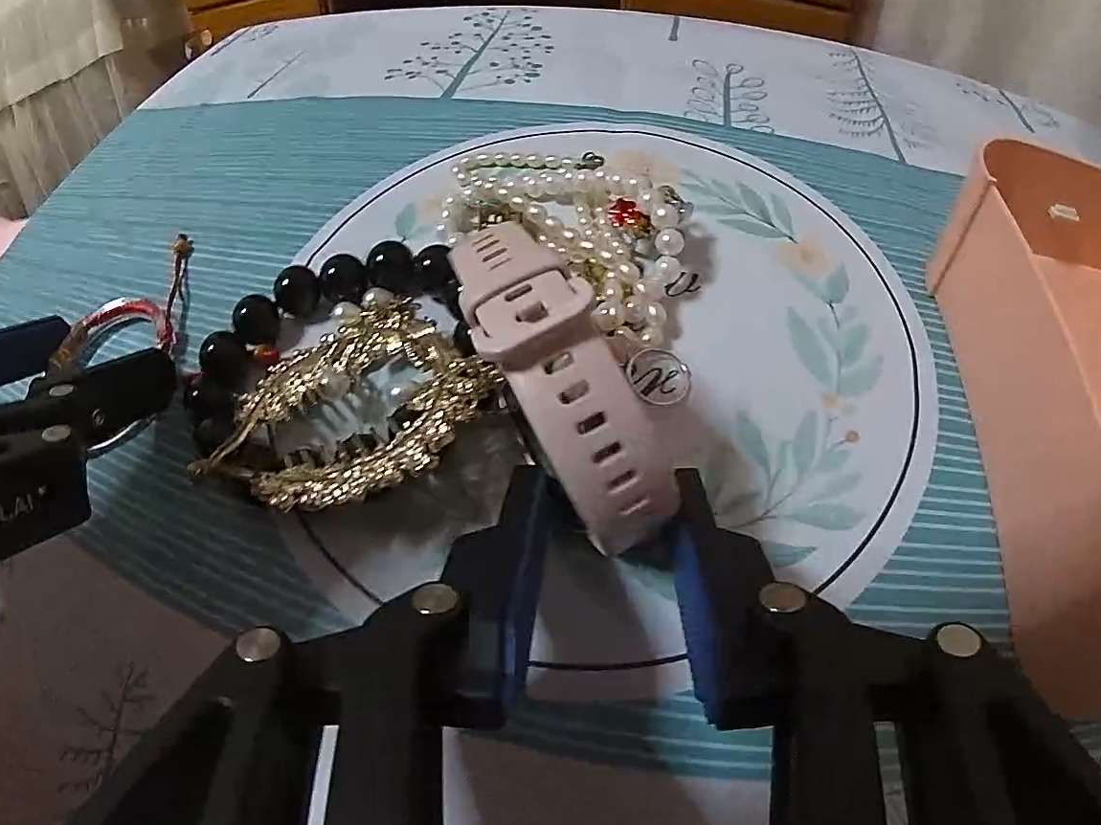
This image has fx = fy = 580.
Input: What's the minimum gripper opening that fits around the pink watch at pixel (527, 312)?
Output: Approx. 2.0 cm.
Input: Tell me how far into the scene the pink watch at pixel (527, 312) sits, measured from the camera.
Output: Approx. 11.1 cm.
